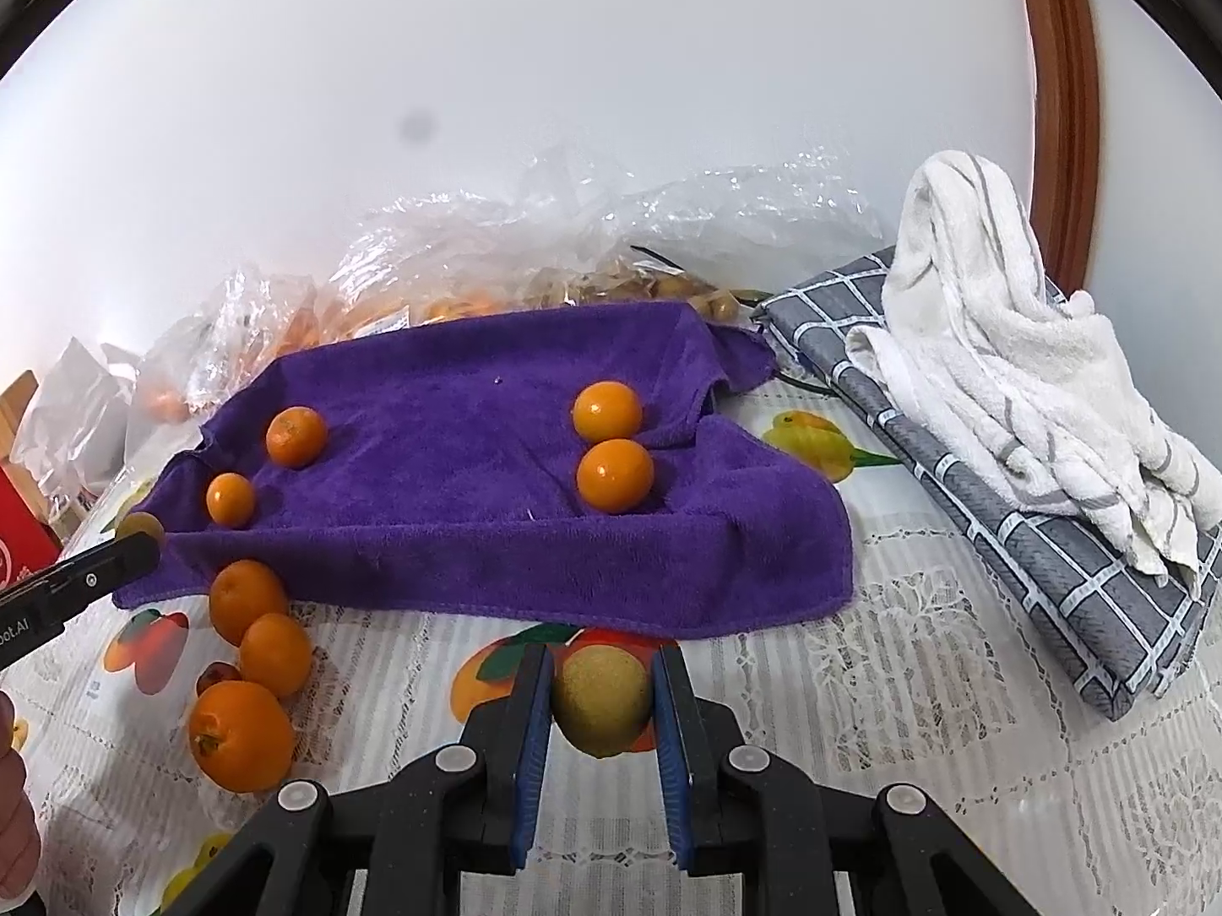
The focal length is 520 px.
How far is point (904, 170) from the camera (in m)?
0.332
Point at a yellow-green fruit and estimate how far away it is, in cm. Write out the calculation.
Position in the image: (602, 694)
Endpoints: (575, 747), (627, 653)
Size in pixels = sqrt((627 - 575)^2 + (747 - 653)^2) = 107 px
True size: about 2.3 cm
Depth = focal length * true size / size in pixels = 520 * 2.3 / 107 = 11.2 cm
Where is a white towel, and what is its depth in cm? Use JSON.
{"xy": [1024, 386], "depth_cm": 17.2}
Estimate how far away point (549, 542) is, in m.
0.180
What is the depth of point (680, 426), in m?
0.240
